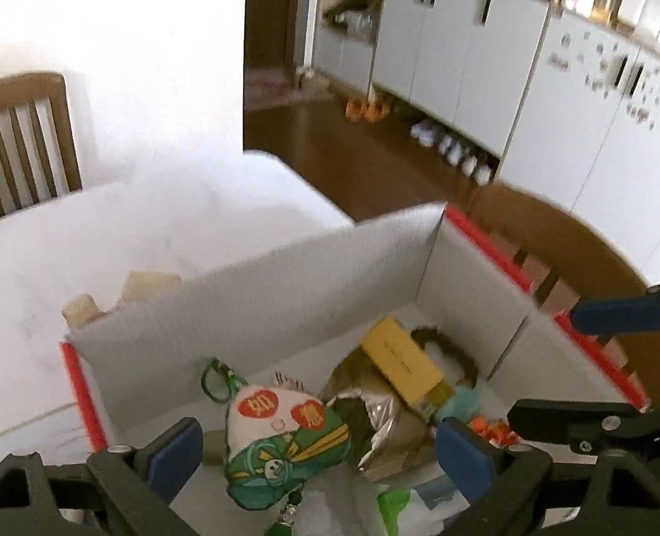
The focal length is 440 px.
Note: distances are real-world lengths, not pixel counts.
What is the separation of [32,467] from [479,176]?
7.127 feet

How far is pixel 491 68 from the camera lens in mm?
1746

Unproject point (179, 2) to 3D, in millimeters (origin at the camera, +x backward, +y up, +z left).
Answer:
(-945, 704, 378)

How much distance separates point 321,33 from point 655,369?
2830 millimetres

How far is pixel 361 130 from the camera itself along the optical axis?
7.761 feet

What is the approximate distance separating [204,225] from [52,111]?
736 mm

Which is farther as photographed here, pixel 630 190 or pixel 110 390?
pixel 630 190

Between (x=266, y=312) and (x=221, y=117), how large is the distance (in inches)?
44.23

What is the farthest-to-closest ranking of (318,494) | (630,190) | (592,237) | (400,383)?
(630,190), (592,237), (400,383), (318,494)

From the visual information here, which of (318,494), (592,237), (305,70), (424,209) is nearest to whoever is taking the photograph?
(318,494)

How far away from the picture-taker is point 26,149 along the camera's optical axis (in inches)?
34.89

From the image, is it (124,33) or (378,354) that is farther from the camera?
(124,33)

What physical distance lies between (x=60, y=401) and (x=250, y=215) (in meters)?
0.268

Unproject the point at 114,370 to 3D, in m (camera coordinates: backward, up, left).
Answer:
(-0.233, -0.058, 0.128)

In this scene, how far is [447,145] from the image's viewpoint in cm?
215.7

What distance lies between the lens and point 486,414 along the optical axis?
31.5 centimetres

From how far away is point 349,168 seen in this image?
204.6cm

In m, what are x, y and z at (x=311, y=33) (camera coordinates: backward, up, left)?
(-2.681, 1.597, 0.115)

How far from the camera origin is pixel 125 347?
229 mm

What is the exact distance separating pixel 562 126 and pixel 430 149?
83.5cm

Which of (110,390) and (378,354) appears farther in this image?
(378,354)

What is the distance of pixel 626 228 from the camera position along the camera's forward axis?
146.4cm

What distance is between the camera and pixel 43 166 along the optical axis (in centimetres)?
92.9
